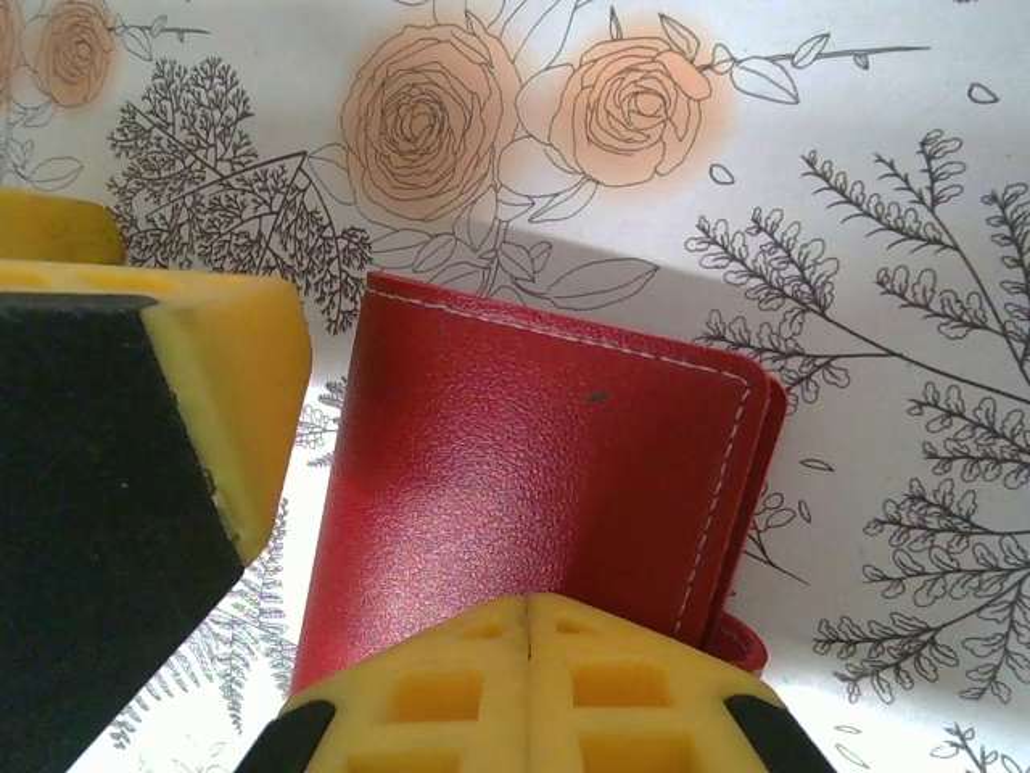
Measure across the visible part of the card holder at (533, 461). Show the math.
Actual span ~ 6.7 cm
Edges: (330, 480), (724, 553)
Span in pixels = sqrt((724 - 330)**2 + (553 - 480)**2) = 401 px
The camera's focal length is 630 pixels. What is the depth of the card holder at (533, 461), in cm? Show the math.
Depth = focal length * actual span / span in pixels = 630 * 6.7 / 401 = 10.5 cm
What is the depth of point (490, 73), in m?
0.119
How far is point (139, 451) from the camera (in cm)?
6.5
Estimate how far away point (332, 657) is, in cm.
11.3
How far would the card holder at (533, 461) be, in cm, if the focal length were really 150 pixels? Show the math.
Depth = focal length * actual span / span in pixels = 150 * 6.7 / 401 = 2.5 cm
